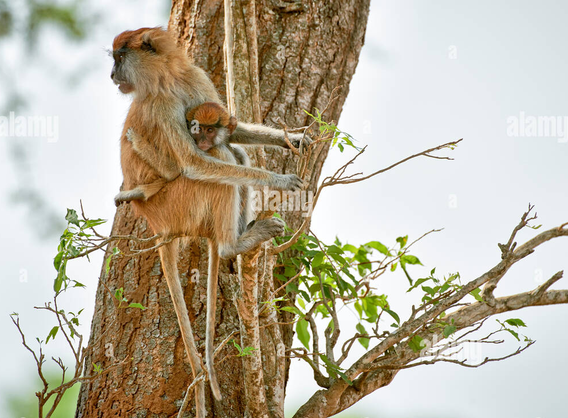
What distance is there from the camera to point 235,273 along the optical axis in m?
3.49

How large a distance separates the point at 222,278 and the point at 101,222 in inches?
44.8

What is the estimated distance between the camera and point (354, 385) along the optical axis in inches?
129

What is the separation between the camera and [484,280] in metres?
2.99

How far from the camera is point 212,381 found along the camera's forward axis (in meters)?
2.88

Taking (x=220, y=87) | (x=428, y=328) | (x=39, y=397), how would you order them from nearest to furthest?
(x=39, y=397) < (x=428, y=328) < (x=220, y=87)

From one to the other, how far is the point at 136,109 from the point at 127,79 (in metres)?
0.17

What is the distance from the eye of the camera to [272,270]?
9.74ft

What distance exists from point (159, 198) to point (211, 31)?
1.14 metres

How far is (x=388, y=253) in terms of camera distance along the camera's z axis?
3.62m

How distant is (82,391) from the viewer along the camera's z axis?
11.1 ft

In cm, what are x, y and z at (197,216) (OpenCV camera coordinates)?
(-43, 4, 329)

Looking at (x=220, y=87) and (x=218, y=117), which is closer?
(x=218, y=117)

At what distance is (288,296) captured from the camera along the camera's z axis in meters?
3.53

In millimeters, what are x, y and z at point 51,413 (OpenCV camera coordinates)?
(-946, 832, 2633)

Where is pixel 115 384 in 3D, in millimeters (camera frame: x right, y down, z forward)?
(-844, 882, 3260)

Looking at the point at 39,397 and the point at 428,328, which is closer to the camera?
the point at 39,397

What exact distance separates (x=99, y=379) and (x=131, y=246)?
71 centimetres

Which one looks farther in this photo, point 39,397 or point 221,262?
point 221,262

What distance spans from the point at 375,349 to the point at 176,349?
3.27 ft

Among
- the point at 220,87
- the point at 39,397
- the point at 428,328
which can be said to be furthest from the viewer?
the point at 220,87

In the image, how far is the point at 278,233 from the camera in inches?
125

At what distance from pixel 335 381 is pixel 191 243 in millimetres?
1058
